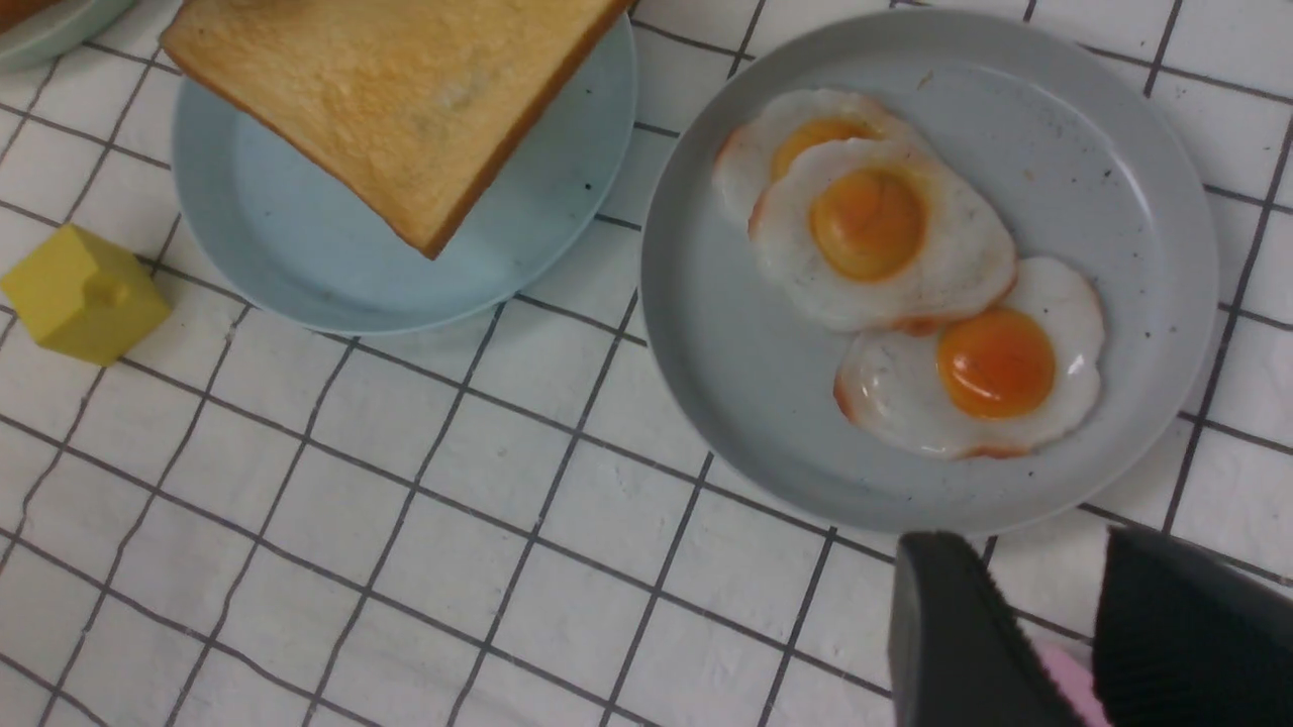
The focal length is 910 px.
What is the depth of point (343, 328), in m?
0.340
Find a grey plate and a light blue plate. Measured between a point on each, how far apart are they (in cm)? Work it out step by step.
Grey plate: at (1034, 122), depth ~ 32.9 cm
Light blue plate: at (298, 243), depth ~ 36.7 cm
Difference in the image plane ~ 28.1 cm
Depth difference = 36.7 - 32.9 = 3.8 cm
Total distance = sqrt(difference in the image plane**2 + depth difference**2) = sqrt(28.1**2 + 3.8**2) = 28.4 cm
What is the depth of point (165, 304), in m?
0.366
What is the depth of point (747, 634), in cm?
30.5
